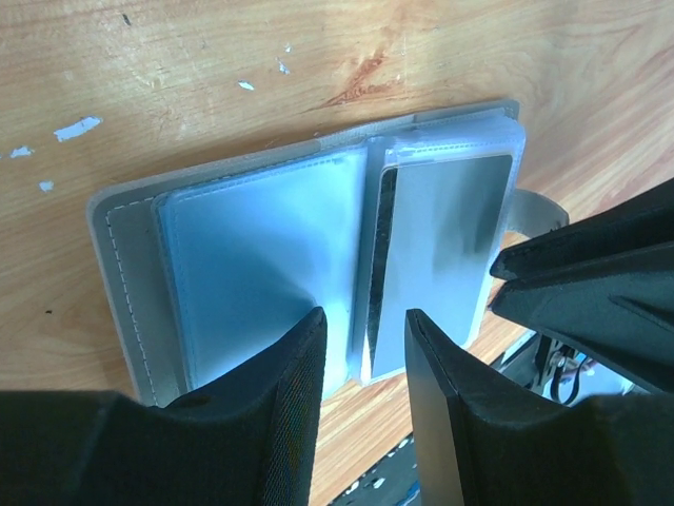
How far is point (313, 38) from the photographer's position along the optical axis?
0.12 metres

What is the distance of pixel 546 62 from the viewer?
188 mm

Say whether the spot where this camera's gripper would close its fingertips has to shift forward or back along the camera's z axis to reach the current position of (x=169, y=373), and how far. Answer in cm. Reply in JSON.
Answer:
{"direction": "back", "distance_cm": 2.2}

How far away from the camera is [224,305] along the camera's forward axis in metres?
0.12

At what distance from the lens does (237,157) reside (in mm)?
119

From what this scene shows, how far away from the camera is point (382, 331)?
6.55 inches

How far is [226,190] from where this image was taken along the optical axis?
111mm

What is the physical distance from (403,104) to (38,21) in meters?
0.10

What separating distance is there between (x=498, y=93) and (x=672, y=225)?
0.08 metres

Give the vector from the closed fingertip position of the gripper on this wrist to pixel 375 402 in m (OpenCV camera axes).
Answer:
(0.010, 0.053, 0.071)

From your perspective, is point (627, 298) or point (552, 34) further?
point (552, 34)

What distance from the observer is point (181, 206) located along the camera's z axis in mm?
106

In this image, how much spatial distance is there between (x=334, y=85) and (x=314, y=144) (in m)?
0.02

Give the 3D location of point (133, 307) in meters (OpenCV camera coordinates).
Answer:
(-0.050, 0.013, 0.114)

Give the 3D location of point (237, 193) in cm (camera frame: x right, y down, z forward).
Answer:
(-2.4, -1.5, 11.3)

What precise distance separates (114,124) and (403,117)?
0.09 meters

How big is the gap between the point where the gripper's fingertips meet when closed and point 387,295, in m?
0.01

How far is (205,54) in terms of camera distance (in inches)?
4.08

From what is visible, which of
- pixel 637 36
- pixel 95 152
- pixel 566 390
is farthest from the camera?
pixel 566 390

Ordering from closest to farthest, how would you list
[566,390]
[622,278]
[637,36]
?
[622,278] → [637,36] → [566,390]

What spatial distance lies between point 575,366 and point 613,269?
28.1 cm

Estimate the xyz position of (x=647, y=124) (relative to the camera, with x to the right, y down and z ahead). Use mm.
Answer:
(209, -86, 292)

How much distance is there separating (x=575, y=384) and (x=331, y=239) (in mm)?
342

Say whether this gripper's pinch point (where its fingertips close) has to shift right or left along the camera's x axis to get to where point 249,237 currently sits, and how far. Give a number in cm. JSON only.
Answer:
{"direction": "left", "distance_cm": 3.2}

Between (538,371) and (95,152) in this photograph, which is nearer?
(95,152)

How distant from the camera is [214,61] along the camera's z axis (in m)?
0.10

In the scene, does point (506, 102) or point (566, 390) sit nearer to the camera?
point (506, 102)
